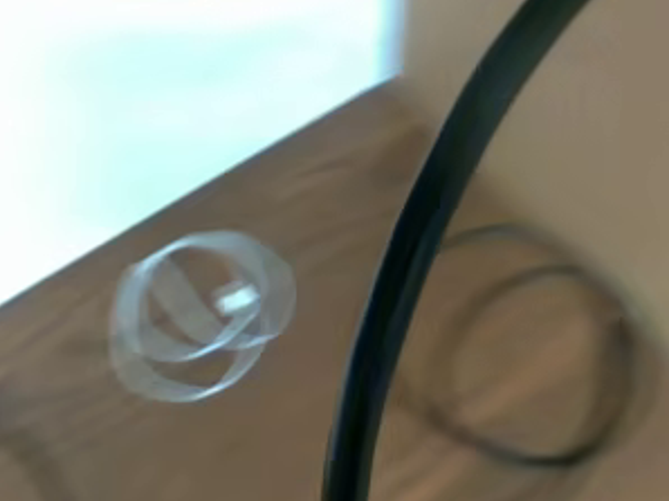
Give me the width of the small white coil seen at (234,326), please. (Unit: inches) 6.1 inches
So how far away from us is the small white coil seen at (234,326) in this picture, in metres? 0.623 metres
